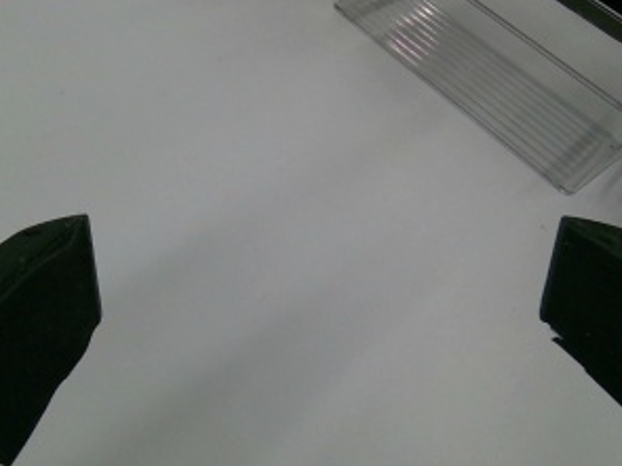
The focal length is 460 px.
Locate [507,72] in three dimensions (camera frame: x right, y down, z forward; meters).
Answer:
(0.171, -0.140, 0.405)

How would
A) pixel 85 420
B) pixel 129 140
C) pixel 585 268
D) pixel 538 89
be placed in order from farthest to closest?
pixel 538 89, pixel 129 140, pixel 85 420, pixel 585 268

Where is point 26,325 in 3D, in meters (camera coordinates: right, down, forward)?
(-0.041, 0.013, 0.064)

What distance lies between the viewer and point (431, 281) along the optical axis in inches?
10.99

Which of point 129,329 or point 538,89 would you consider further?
point 538,89

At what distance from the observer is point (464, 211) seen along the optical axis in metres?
0.313

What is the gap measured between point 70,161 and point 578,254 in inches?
10.58

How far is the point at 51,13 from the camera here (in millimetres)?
324

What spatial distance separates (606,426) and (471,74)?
0.277 metres

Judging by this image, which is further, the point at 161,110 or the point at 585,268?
the point at 161,110

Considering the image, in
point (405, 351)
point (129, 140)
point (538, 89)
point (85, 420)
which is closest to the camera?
point (85, 420)

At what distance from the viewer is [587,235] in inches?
3.16

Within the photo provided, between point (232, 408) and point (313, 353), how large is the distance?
4.9 centimetres

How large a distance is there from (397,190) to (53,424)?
23.4 centimetres

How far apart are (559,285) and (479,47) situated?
388mm

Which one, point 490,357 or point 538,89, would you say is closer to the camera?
point 490,357

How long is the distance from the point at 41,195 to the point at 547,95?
39.6 centimetres

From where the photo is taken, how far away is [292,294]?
0.254 m

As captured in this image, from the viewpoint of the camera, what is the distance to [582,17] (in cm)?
35.7

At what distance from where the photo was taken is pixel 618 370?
75 millimetres

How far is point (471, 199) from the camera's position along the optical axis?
12.62 inches

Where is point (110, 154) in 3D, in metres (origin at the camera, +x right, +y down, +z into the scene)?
(-0.123, -0.048, 0.274)

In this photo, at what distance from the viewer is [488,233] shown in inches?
12.15
